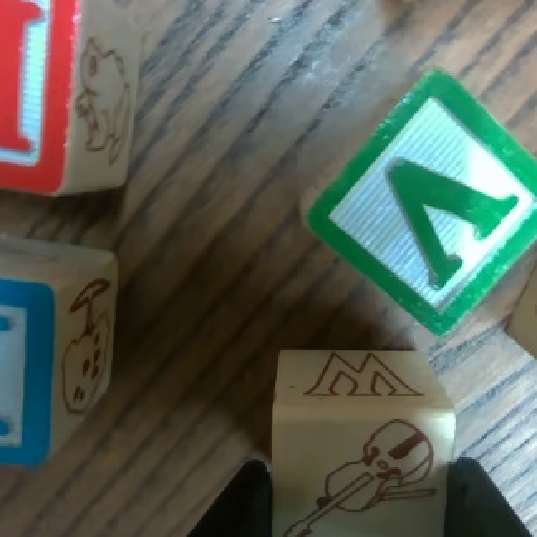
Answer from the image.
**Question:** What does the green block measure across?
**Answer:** about 2.9 centimeters

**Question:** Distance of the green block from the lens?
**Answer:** about 7.9 centimeters

